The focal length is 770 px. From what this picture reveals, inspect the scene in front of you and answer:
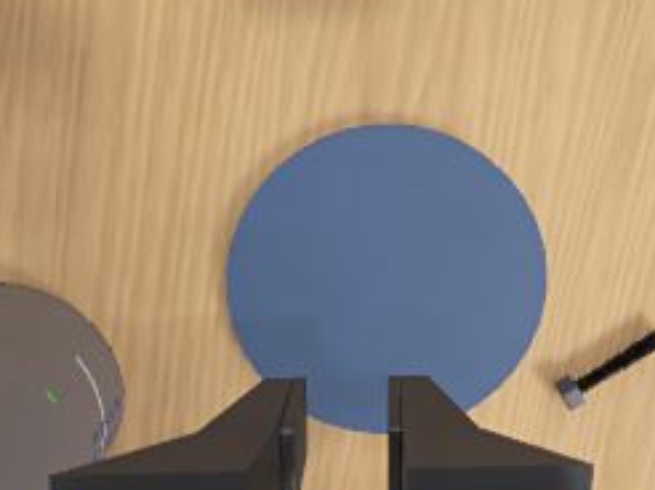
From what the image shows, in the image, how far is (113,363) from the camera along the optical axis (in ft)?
0.742

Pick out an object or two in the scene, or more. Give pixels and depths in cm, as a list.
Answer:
- bolt (608,368): 22.2 cm
- coaster (387,272): 21.9 cm

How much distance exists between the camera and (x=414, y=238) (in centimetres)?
21.6

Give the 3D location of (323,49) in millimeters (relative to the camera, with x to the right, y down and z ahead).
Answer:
(-1, -53, 208)

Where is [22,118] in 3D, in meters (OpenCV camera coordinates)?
(-0.080, -0.034, 0.217)

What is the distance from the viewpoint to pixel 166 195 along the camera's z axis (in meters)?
0.220

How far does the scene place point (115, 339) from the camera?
0.232m

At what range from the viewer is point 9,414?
0.578 feet

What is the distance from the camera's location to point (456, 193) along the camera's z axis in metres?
0.213

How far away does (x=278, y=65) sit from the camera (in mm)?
210

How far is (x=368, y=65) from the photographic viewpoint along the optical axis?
209mm
